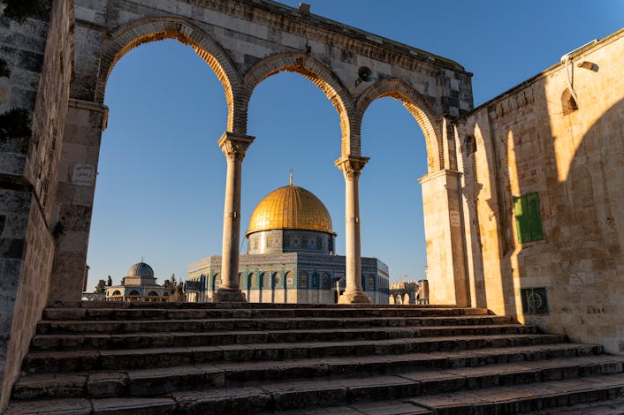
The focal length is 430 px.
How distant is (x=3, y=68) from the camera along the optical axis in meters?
3.32

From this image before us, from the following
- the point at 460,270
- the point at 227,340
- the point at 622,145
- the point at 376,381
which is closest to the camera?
the point at 376,381

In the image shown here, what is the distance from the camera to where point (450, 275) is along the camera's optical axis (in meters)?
10.8

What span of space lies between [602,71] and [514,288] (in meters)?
4.58

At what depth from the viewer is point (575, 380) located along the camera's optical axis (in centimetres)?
561

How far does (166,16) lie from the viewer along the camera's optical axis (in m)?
9.94

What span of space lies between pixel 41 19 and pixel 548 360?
24.6 feet

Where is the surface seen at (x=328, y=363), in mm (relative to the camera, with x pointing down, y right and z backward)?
(1756, 184, -4871)

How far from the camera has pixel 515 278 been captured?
936cm

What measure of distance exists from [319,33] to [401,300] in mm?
36477

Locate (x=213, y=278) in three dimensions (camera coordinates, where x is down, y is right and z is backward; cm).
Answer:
(600, -831, -3634)

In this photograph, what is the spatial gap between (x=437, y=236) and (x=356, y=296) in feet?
9.23

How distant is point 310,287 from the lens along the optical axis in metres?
33.8

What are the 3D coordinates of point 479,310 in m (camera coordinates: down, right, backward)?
(2.32, 3.78, -9.77)

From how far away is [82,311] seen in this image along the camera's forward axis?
573cm

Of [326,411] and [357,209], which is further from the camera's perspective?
[357,209]

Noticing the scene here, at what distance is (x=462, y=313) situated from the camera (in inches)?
370

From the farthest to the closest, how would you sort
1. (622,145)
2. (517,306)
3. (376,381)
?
(517,306)
(622,145)
(376,381)

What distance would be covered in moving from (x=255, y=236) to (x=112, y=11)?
91.5ft

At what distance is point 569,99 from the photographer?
28.5 feet

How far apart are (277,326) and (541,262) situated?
5.74 metres

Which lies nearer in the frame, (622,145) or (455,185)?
(622,145)
